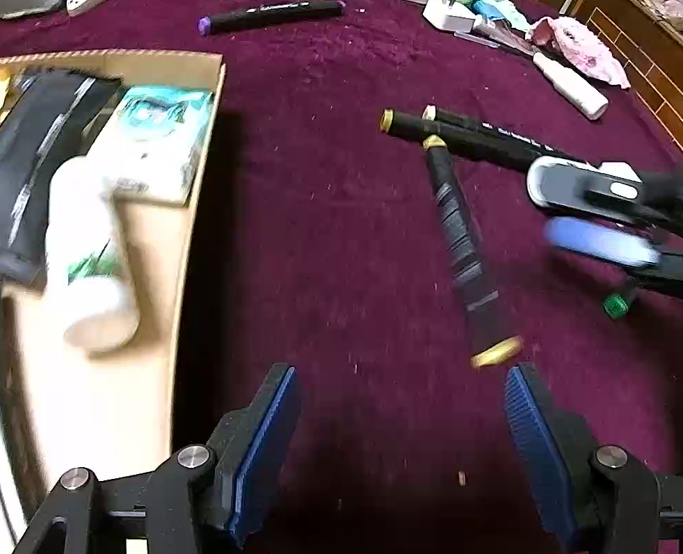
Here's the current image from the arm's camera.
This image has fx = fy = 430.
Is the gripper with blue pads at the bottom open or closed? open
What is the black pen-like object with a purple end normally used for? drawing or writing
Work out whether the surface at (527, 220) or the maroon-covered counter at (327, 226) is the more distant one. surface at (527, 220)
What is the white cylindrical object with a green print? a bottle
